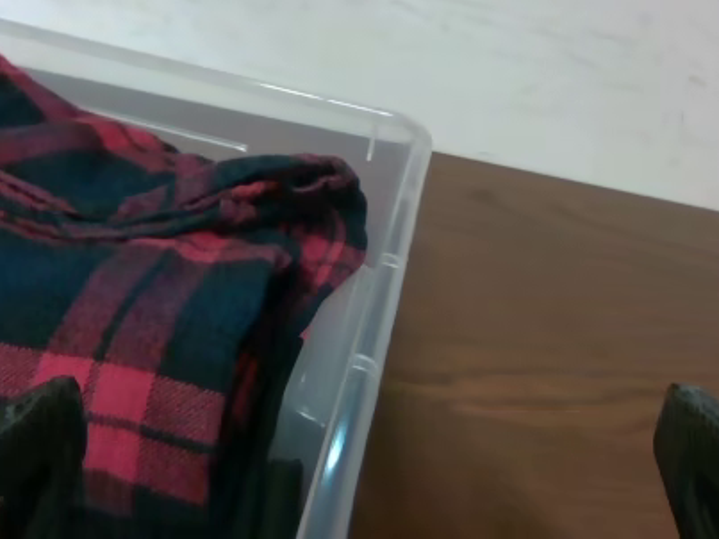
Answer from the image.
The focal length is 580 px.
(1) Relative to my gripper, is the container @ (225, 116) on the left or the right? Reply in plain English.
Solution: Left for the container @ (225, 116).
(2) In 3D, how far are the fingertips from the plaid garment @ (36, 250)? Reply in plain English.
Solution: It's 4.9 inches.
(3) Checking: how far is the container @ (225, 116) from my camera right now? Reply in plain English.
Solution: Maybe 13.2 inches.
